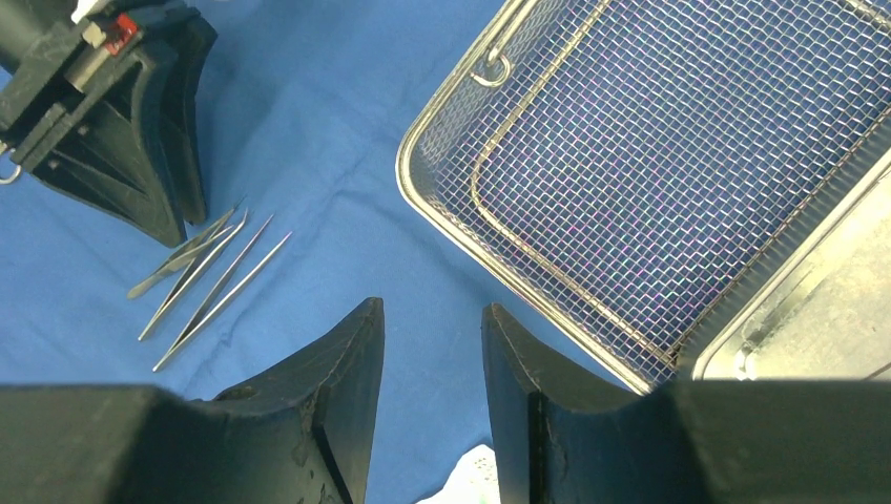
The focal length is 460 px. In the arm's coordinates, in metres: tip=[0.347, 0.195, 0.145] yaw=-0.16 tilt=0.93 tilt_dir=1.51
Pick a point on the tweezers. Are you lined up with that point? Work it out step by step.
Tweezers: pixel (193, 273)
Going straight down, the gripper lands at: (462, 298)
Gap right in the image ≈ -0.180 m
Gap up in the image ≈ 0.017 m
Image right, in the arm's axes = (cos(yaw), sin(yaw)) = (cos(-0.16), sin(-0.16)) = (0.987, -0.159)
Image up, in the arm's axes = (-sin(yaw), cos(yaw)) = (0.159, 0.987)
Move = gap right × image right + gap up × image up = -0.180 × (0.987, -0.159) + 0.017 × (0.159, 0.987) = (-0.175, 0.045) m
New position = tip + move = (0.347, 0.195) + (-0.175, 0.045) = (0.172, 0.240) m
Length of the move = √((-0.175)² + 0.045²) = 0.181 m
Lined up (within 0.02 m)? 0.181 ≥ 0.02, so no
